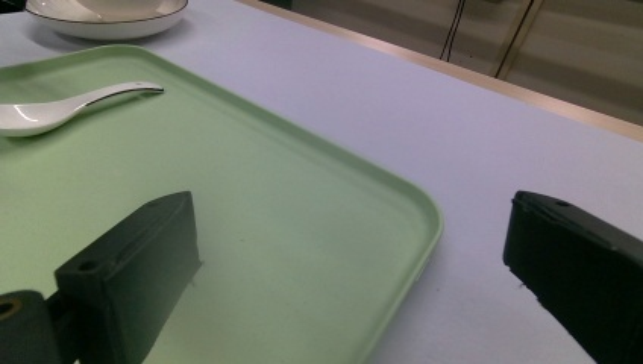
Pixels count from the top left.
Q: Which is farther away in this picture, pixel <229, 270> or pixel <554, 237>?
A: pixel <229, 270>
Q: Compute the depth of pixel <297, 32> in camera coordinates. Use centimeters.
A: 45.6
Q: What's the depth of pixel <108, 214> in this frame in centimeters?
A: 19.4
Q: Where along the depth axis is pixel <590, 46>, counting from the camera in centimeters?
A: 111.8
Q: Is distance camera to pixel <288, 135> smaller than 20 centimetres? (Y/N)
A: N.
